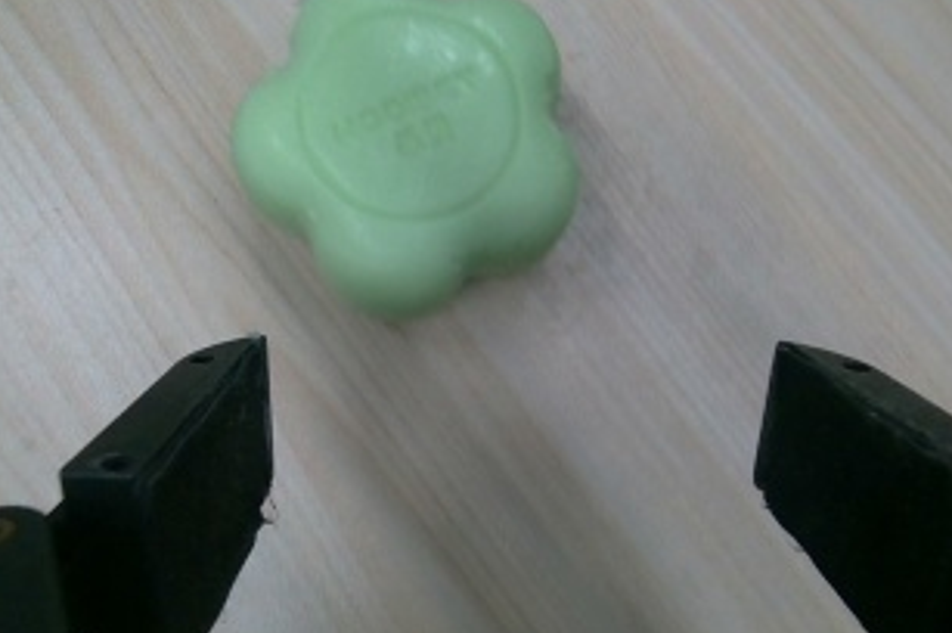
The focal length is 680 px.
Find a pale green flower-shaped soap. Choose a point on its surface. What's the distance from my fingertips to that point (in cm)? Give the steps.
Where the fingertips would meet: at (501, 364), depth ≈ 11.2 cm
Pale green flower-shaped soap: at (407, 153), depth ≈ 11.7 cm
Forward = object depth - fingertip depth = 11.7 - 11.2 = 0.5 cm
Right of the fingertips ≈ -1.6 cm
Down from the fingertips ≈ -3.6 cm
Straight-line distance = √(forward² + right² + down²) = √(0.5² + (-1.6)² + (-3.6)²) = 4.0 cm
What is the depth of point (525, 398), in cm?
15.0
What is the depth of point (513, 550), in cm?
14.7
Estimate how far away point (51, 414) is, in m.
0.144
